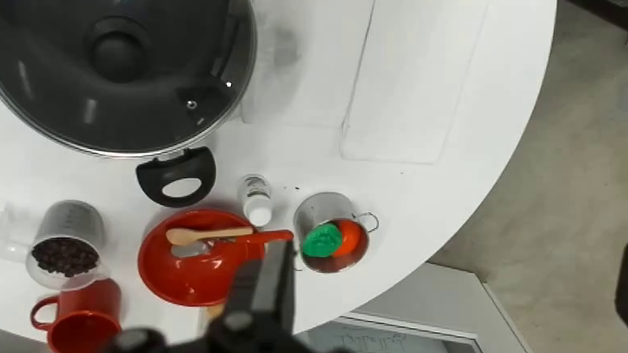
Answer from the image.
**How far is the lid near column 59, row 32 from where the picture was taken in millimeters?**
546

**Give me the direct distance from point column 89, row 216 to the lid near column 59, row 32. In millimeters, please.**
250

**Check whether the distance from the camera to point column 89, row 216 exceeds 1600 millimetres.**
No

